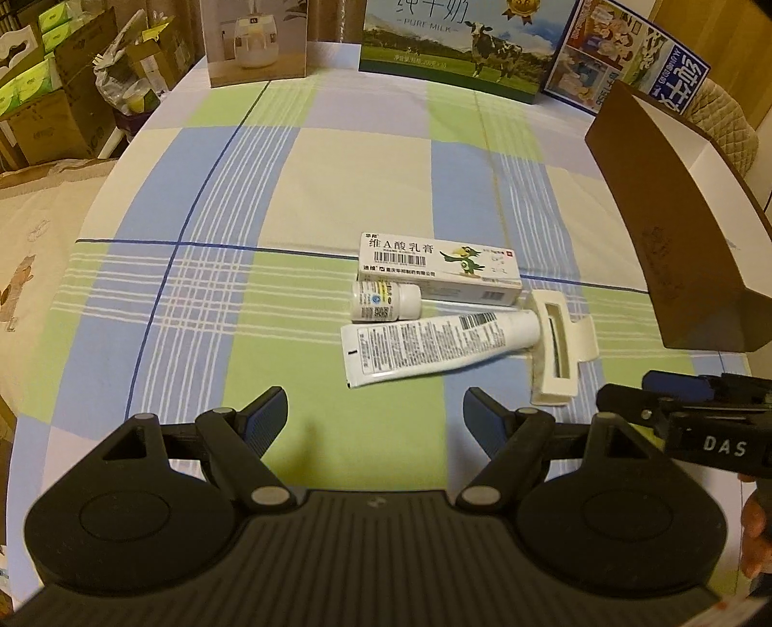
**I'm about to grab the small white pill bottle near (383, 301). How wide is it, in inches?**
1.0 in.

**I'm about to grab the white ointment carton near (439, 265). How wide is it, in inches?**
1.8 in.

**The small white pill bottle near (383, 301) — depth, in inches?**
9.5 in.

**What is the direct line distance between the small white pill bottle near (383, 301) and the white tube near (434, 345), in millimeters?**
46 mm.

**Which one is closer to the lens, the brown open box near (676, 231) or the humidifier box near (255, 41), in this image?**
The brown open box.

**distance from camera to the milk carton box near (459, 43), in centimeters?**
38.7 cm.

